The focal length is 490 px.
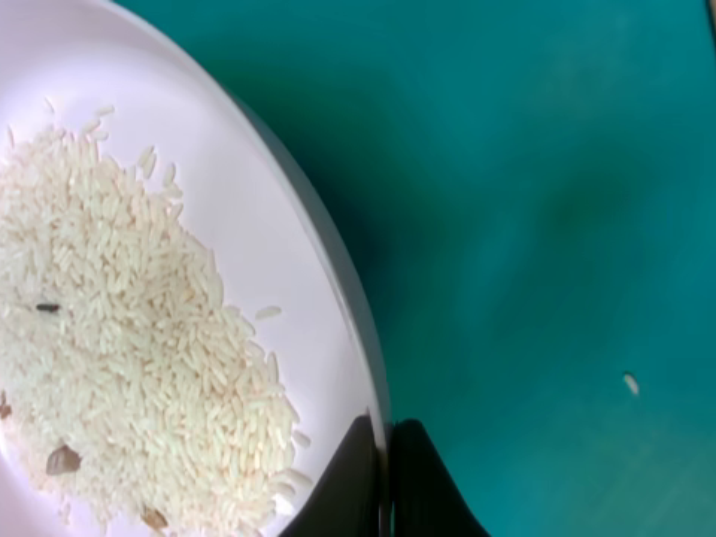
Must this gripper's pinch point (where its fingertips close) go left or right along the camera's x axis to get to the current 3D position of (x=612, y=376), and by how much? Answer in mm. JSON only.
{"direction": "right", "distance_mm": 71}

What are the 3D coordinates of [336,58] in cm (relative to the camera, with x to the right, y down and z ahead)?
(-0.7, -6.7, 15.5)

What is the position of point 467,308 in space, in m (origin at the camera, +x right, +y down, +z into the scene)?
(0.035, 0.013, 0.153)

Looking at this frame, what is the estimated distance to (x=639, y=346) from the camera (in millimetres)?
135

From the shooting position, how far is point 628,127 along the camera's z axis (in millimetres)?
126

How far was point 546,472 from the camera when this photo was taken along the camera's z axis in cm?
15.2

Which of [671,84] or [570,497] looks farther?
[570,497]

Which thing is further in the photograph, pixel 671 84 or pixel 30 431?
pixel 30 431

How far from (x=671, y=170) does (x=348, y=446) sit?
11.2cm

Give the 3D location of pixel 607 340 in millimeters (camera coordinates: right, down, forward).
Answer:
(74, 21, 138)

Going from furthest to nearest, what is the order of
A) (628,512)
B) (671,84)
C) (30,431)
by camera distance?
(30,431) > (628,512) > (671,84)

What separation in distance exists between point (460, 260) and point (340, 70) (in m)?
0.071

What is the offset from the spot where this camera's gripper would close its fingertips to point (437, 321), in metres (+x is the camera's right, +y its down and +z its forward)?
(0.021, -0.017, 0.063)

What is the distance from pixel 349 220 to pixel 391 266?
2.1 centimetres

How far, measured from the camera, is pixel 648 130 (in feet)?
0.409

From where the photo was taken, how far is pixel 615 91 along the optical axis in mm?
126

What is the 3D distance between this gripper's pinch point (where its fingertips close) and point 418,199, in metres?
0.082

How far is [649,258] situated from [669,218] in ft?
0.039

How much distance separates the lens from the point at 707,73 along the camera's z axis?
0.117m

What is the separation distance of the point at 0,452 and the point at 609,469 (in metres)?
0.204

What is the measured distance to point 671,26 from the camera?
0.389ft

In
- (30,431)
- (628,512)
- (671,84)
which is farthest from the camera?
(30,431)

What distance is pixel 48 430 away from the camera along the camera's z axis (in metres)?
0.170

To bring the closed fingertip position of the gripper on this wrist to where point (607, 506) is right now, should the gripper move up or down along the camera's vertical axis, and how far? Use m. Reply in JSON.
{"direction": "down", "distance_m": 0.041}

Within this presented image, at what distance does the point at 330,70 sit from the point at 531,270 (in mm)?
90

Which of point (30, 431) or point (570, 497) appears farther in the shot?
point (30, 431)

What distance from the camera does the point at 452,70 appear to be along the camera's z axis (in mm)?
142
